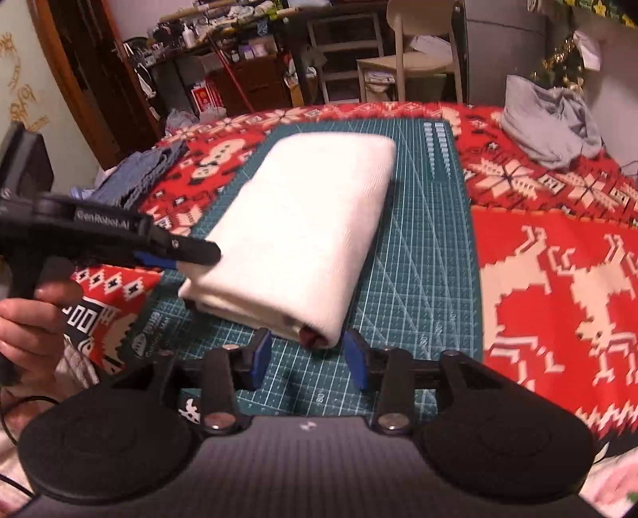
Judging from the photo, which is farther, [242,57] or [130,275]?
[242,57]

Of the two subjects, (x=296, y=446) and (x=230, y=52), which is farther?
(x=230, y=52)

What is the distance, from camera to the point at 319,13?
1176 millimetres

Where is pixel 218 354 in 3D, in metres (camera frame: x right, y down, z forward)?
(-0.028, 0.029, 0.089)

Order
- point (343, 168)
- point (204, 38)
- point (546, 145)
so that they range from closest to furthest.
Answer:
point (343, 168), point (546, 145), point (204, 38)

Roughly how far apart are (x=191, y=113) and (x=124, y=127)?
0.794 m

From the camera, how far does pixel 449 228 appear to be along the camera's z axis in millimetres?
245

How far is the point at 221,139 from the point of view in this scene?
518 mm

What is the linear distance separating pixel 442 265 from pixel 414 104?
15.22 inches

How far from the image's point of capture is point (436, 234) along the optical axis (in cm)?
24.4

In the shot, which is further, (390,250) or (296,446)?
(390,250)

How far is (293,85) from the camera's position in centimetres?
159.0

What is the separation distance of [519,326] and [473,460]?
0.182 meters

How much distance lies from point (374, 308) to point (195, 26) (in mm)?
2225

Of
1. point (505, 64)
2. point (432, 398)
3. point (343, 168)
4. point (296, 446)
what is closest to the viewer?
point (296, 446)

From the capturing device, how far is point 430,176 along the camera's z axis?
0.303 meters

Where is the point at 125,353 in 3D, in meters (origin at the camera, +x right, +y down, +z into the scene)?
(-0.170, 0.085, 0.231)

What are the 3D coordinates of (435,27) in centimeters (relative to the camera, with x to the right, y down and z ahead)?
(49.4, -89.9, 78.2)

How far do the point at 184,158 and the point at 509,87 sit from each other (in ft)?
1.921

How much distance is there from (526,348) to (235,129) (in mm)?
578

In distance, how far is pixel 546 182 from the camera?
0.844 feet

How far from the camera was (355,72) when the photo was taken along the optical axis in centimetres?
163.3

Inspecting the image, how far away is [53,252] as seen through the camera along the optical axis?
0.143 meters
